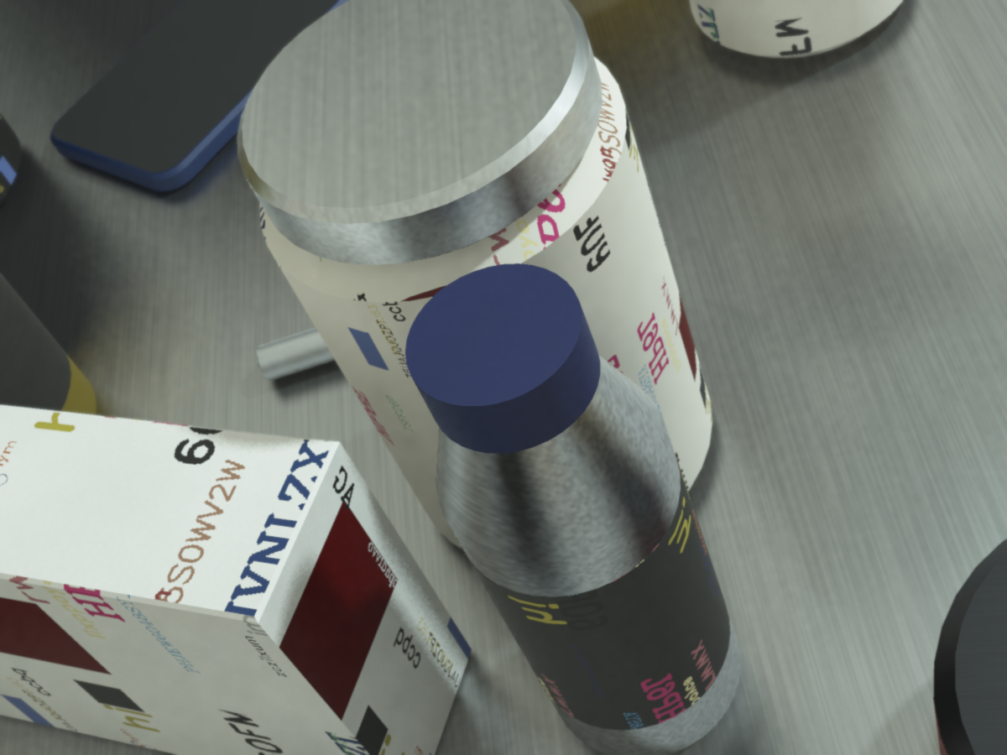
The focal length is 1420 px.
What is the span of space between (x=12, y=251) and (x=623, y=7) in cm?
22.3

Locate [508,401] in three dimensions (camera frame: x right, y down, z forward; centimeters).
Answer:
(0.1, 0.4, 22.1)

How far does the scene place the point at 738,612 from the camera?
0.320 m

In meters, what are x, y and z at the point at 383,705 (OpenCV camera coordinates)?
(-0.025, 0.068, 0.295)

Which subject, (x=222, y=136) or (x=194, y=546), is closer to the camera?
(x=194, y=546)

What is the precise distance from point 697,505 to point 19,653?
0.520ft

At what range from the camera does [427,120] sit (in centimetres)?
26.2

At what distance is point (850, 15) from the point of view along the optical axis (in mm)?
413

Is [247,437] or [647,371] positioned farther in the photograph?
[647,371]

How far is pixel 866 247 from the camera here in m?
0.376

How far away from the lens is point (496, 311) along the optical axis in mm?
233

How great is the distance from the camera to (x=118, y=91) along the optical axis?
20.08 inches

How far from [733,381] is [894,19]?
0.141 m

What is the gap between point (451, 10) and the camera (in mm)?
281

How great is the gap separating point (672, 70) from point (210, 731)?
24.7cm

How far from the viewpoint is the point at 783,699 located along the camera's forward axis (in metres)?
0.305

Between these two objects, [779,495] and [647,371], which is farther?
[779,495]

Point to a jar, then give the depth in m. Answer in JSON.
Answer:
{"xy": [457, 185], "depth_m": 0.249}
